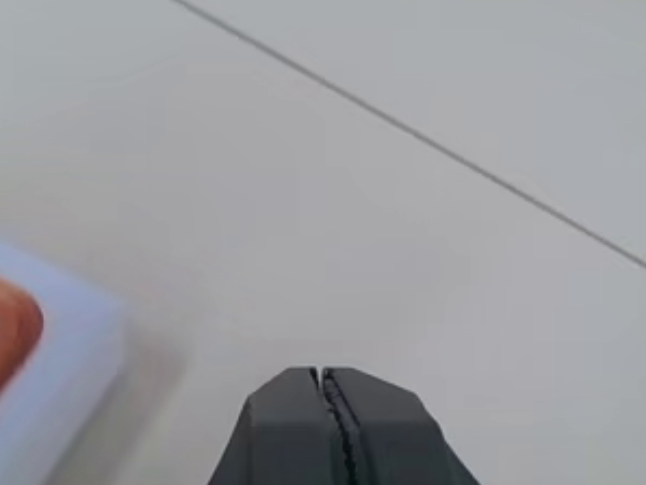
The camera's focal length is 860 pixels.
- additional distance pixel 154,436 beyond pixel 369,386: 11.6 cm
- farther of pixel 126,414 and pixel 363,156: pixel 363,156
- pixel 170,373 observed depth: 21.4 cm
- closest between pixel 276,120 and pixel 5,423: pixel 5,423
